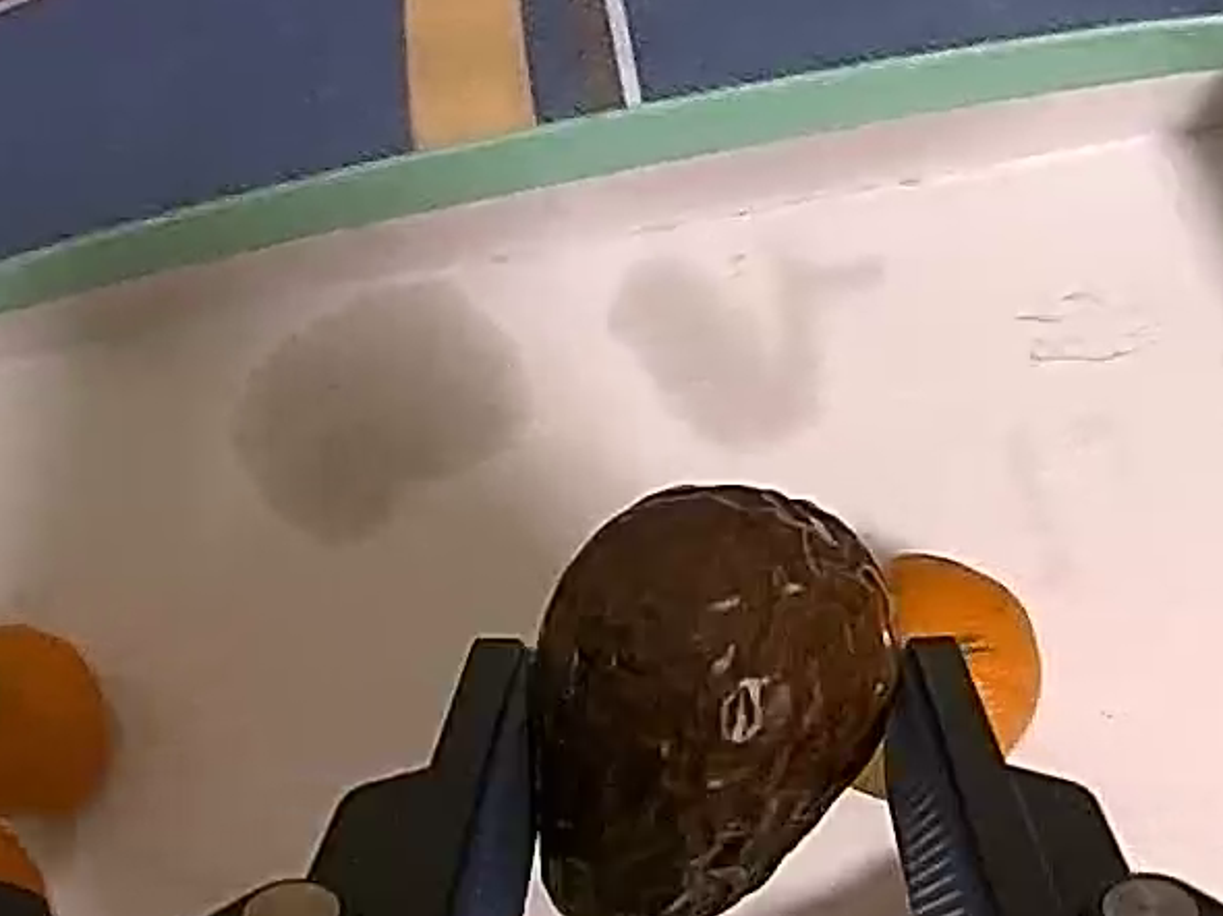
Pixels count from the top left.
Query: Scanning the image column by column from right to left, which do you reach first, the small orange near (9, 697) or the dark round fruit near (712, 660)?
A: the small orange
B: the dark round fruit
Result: B
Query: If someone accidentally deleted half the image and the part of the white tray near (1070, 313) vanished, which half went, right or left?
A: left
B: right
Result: B
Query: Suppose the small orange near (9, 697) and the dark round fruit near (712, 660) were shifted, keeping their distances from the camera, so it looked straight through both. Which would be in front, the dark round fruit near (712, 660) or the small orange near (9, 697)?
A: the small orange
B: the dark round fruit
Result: B
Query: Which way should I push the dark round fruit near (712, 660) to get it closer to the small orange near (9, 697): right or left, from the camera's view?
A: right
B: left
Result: B
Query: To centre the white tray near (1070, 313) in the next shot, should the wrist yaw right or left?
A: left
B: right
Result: B
